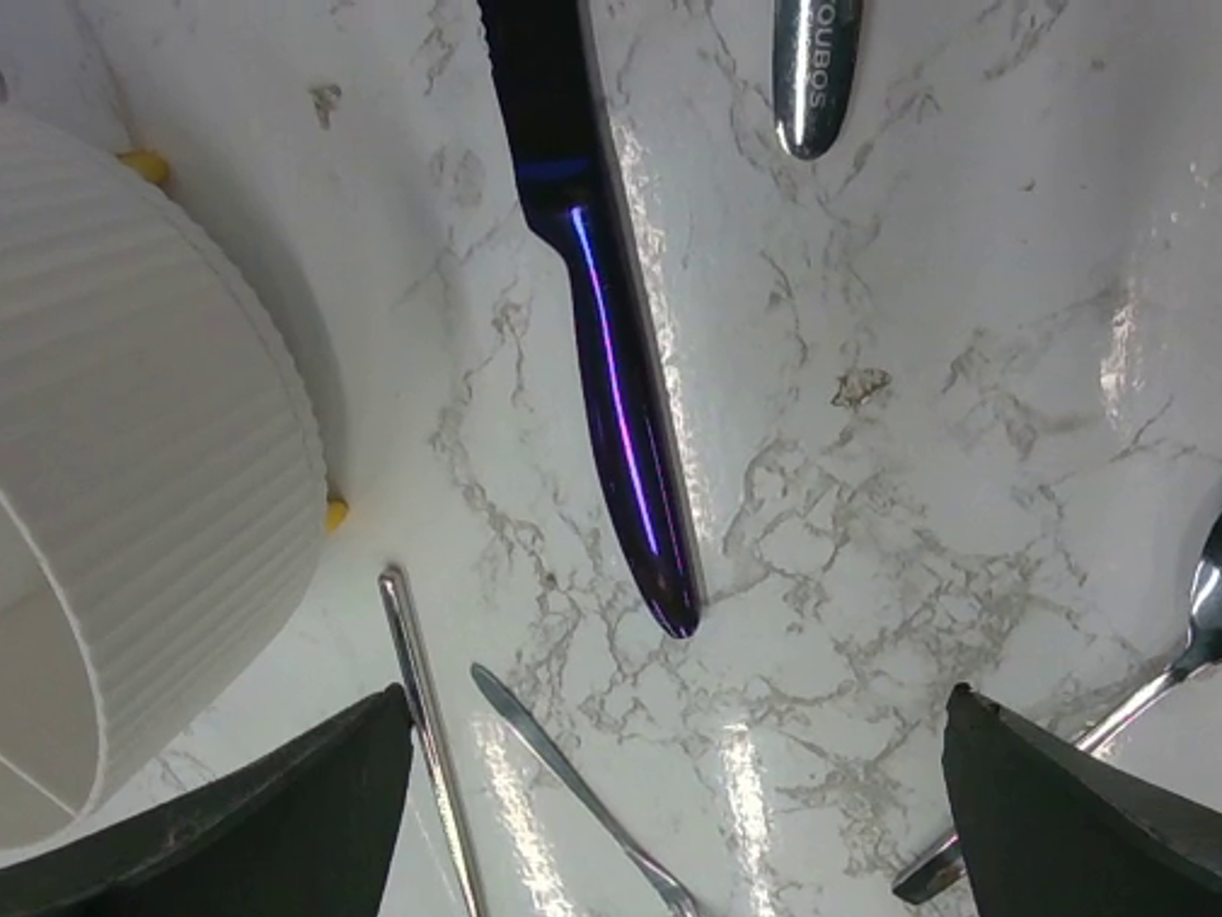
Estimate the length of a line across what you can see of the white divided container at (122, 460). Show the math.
Actual size ≈ 12.6 cm
Edge pixels: (119, 165), (119, 782)
Size in the image = 782 - 165 = 617 px
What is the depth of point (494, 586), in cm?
25.5
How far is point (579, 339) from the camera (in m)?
0.207
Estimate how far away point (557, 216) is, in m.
0.193
